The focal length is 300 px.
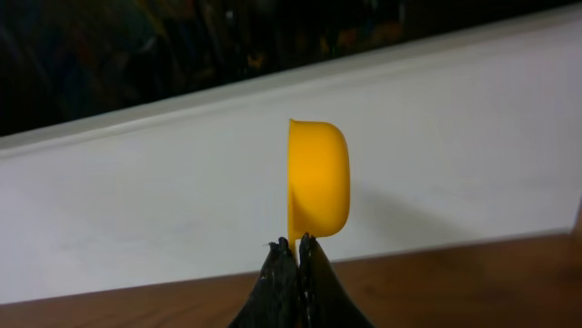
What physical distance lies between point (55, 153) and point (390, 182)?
1.878 feet

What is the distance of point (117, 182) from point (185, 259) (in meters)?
0.21

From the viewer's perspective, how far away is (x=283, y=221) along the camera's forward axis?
555 millimetres

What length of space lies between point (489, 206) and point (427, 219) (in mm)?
108

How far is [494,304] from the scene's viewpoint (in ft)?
1.52

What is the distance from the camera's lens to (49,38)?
2.893 feet

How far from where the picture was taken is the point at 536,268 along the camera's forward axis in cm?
50.0

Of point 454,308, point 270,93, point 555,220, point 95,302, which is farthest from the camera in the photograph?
point 95,302

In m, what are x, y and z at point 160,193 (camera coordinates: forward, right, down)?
(0.529, -0.230, 0.056)

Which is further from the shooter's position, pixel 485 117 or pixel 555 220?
pixel 555 220

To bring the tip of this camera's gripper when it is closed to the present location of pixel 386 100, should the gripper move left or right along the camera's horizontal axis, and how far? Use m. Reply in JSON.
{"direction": "right", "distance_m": 0.144}

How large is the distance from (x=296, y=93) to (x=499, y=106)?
302 mm

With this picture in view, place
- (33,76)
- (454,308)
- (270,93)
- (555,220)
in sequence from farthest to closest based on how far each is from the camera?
(33,76) → (555,220) → (454,308) → (270,93)

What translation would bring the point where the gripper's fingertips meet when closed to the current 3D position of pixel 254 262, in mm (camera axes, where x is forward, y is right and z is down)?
(515, -70, 173)

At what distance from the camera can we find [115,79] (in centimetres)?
92.2

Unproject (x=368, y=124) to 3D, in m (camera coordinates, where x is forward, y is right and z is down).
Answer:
(0.454, 0.124, -0.058)

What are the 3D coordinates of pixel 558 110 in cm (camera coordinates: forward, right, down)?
(43.5, 40.3, -7.7)

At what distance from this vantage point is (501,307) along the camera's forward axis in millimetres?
460

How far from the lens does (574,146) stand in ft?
1.52

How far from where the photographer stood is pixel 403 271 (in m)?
0.55

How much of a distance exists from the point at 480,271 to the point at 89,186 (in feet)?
2.34

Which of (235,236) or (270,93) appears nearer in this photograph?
(270,93)

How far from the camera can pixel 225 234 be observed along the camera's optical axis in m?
0.57

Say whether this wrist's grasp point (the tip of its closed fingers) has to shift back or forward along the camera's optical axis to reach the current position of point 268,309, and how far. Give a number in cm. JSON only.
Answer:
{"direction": "back", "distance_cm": 3.1}

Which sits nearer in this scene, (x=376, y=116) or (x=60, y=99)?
(x=376, y=116)

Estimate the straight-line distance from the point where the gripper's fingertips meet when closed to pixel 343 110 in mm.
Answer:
377

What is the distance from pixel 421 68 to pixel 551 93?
0.651 ft
